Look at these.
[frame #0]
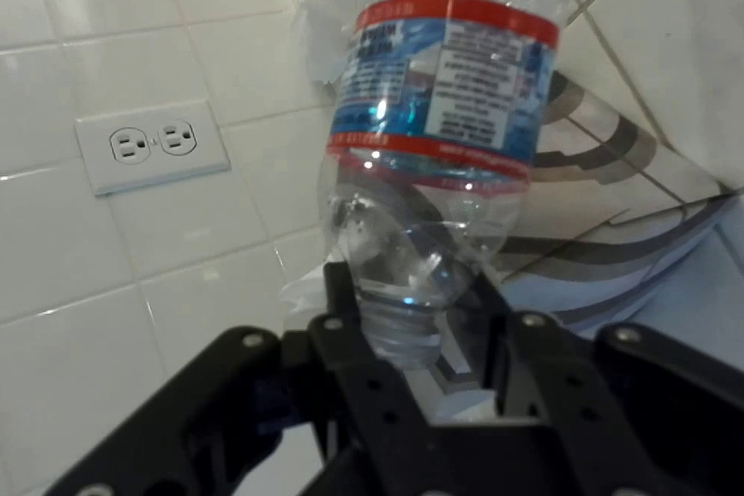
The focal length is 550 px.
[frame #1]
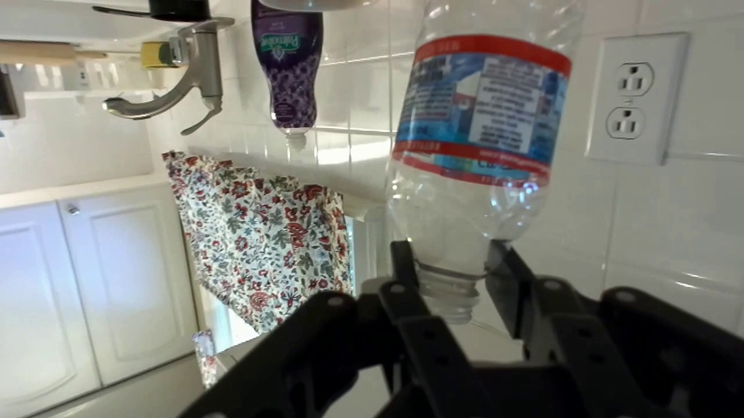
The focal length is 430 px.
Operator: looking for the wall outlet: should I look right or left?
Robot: Right
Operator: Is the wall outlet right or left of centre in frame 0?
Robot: Left
